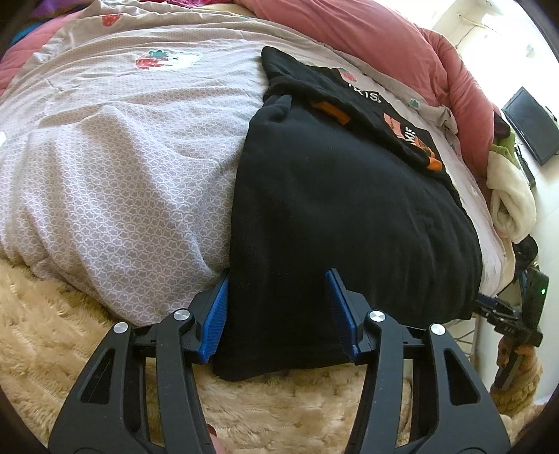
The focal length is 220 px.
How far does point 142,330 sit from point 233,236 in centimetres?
6.3

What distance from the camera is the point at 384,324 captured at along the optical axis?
6.7cm

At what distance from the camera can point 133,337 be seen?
6.1 centimetres

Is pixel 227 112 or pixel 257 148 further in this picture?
pixel 227 112

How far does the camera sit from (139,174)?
91 mm

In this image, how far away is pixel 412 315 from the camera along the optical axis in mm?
157

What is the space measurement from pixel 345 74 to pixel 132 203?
0.53m

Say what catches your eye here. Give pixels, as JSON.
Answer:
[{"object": "cream fluffy blanket", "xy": [70, 349]}, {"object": "pink quilted cover", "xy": [367, 38]}]

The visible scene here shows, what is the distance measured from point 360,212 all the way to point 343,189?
0.02 meters

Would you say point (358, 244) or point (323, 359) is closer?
point (323, 359)

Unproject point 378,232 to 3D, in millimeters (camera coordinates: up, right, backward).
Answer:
(-7, 74, -148)

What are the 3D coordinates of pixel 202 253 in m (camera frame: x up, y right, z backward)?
(-0.015, -0.037, -0.098)

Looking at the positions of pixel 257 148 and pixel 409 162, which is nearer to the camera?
pixel 257 148

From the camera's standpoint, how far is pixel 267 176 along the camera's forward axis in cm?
12.1

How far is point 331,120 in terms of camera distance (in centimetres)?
22.2

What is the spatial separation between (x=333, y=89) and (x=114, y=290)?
12.83 inches

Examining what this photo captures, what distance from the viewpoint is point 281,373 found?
126 mm

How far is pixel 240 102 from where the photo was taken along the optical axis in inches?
6.96
